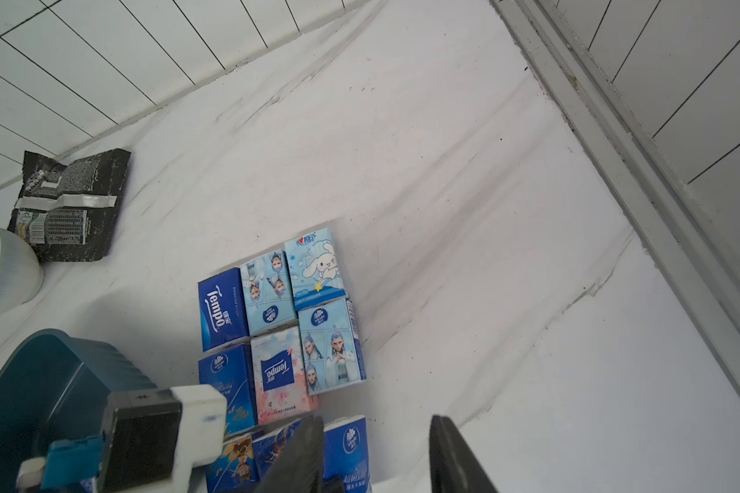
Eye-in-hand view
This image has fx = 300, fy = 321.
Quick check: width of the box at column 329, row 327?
To fit around the box at column 329, row 327, the fingers should spread 5.4 cm.
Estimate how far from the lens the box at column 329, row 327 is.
Measured from the camera, the box at column 329, row 327 is 28.4 cm away.
